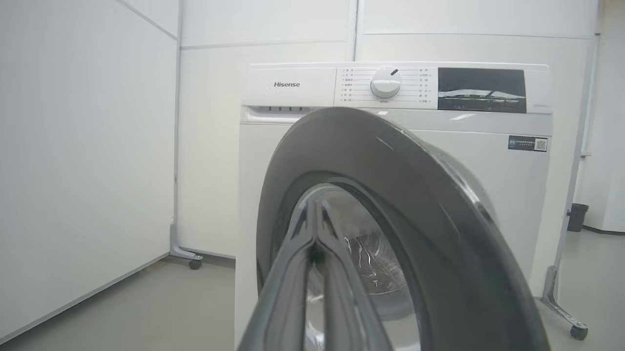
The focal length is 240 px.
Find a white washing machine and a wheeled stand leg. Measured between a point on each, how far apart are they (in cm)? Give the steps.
White washing machine: at (471, 106), depth ~ 44.6 cm
Wheeled stand leg: at (177, 251), depth ~ 127.6 cm
Gap in the image plane ~ 116.6 cm
Depth gap = 127.6 - 44.6 = 83.0 cm
Distance = sqrt(gap in the image plane**2 + depth gap**2) = sqrt(116.6**2 + 83.0**2) = 143.1 cm
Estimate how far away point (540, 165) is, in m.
0.42
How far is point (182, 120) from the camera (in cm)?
123.6
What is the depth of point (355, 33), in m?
1.01
